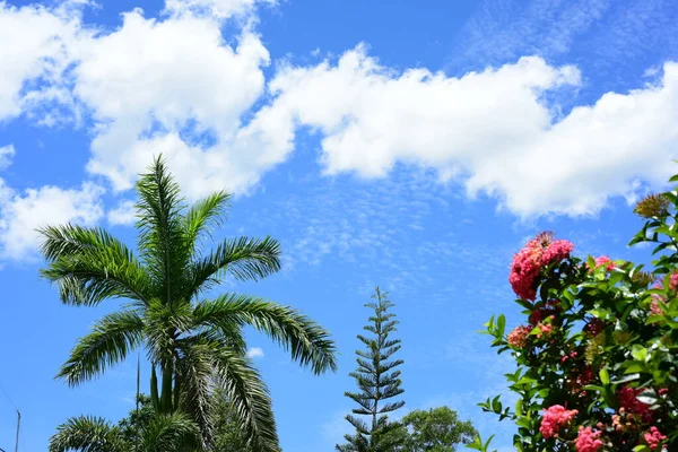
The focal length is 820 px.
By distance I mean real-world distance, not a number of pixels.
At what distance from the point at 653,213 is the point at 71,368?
9.52 metres

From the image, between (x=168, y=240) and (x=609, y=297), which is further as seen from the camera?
(x=168, y=240)

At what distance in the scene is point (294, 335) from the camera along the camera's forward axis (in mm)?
11570

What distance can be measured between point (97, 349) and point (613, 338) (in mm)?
9246

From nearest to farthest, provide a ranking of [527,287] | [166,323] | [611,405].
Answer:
[611,405] → [527,287] → [166,323]

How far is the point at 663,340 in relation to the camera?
3.45m

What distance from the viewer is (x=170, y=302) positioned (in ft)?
38.4

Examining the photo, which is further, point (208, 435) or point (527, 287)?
point (208, 435)

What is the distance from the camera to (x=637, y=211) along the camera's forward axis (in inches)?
162

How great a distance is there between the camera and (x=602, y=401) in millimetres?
4000

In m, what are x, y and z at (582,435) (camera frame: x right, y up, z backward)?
(1.09, -0.94, -3.68)

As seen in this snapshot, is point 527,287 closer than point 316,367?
Yes

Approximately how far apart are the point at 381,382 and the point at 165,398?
11494mm

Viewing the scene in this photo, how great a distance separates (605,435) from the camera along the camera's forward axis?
3.81 m

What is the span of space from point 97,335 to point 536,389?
867cm

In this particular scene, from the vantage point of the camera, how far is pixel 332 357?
1166cm

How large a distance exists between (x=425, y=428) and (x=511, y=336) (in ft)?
86.5

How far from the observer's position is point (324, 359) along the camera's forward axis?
11.6 meters

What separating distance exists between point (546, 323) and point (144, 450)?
25.4 ft

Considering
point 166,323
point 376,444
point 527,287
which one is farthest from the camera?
point 376,444

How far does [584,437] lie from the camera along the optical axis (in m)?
3.66

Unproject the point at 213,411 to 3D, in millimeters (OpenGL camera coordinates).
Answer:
(-1723, -2543, -11266)

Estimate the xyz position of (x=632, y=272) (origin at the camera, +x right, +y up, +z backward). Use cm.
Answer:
(146, -23, -411)
